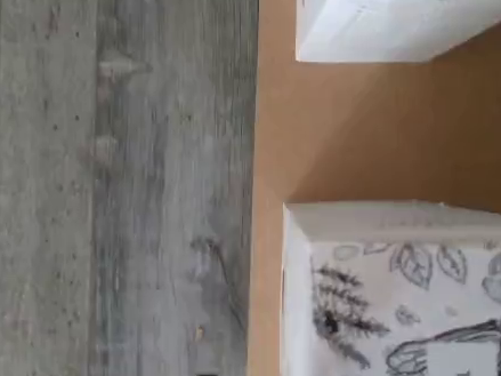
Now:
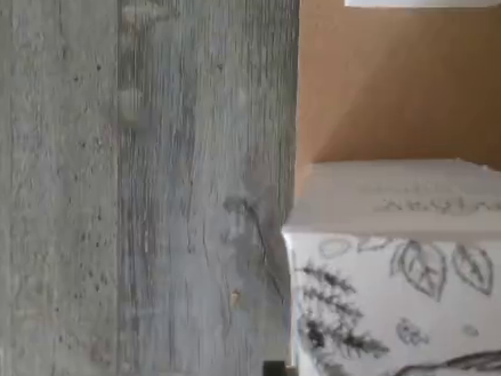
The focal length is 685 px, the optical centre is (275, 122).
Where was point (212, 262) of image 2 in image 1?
[180, 298]
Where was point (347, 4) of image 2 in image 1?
[298, 58]
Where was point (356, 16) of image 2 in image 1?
[307, 70]
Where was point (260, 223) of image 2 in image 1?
[225, 261]
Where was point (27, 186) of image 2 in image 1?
[8, 227]
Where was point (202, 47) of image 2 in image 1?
[172, 98]
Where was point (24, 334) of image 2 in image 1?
[0, 368]
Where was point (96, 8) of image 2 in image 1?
[76, 63]
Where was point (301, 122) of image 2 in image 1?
[258, 165]
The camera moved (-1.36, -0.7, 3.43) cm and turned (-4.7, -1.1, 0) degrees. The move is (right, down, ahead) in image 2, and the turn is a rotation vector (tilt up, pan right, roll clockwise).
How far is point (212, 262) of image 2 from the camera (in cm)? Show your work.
Same point in image 1: (180, 298)
Lens distortion: small
Without the rotation = (180, 298) rotated by (4.7, 1.1, 0) degrees = (195, 239)
Parallax in y = 239 - 262 = -23 px
Pixels from centre = 239 - 122 = 117 px
Depth = (focal length * move down - pixels from centre * move ahead) / parallax = (685 * (-0.7) - 117 * 3.43) / (-23) = (-479.5 - 401.31) / (-23) = -880.81 / (-23) = 38.3 cm
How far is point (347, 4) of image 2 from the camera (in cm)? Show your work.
Same point in image 1: (298, 58)
Lens distortion: small
Without the rotation = (298, 58) rotated by (4.7, 1.1, 0) degrees = (312, 1)
Parallax in x = 312 - 347 = -35 px
Pixels from centre = 312 - 275 = 37 px
Depth = (focal length * move right - pixels from centre * move ahead) / parallax = (685 * (-1.36) - 37 * 3.43) / (-35) = (-931.6 - 126.91) / (-35) = -1058.51 / (-35) = 30.2 cm
